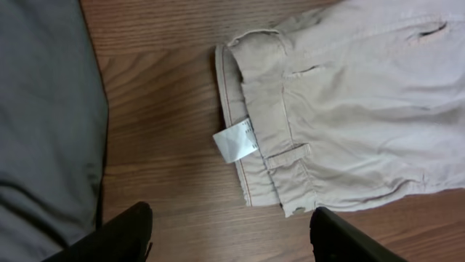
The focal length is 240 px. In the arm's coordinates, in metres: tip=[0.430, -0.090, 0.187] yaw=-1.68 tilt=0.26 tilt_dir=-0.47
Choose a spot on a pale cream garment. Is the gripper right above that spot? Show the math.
Pale cream garment: at (347, 78)
Going straight down, the gripper lands at: (217, 125)
Error right in the picture ≈ 0.155 m
Error up in the picture ≈ 0.056 m
Picture right, in the arm's axes = (cos(yaw), sin(yaw)) = (cos(-1.68), sin(-1.68)) = (-0.109, -0.994)
Picture up, in the arm's axes = (-sin(yaw), cos(yaw)) = (0.994, -0.109)
Move = error right × picture right + error up × picture up = 0.155 × (-0.109, -0.994) + 0.056 × (0.994, -0.109) = (0.039, -0.160) m
New position = tip + move = (0.430, -0.090) + (0.039, -0.160) = (0.469, -0.250) m
Length of the move = √(0.039² + (-0.160)²) = 0.165 m
Lined up (within 0.02 m)? 0.165 ≥ 0.02, so no
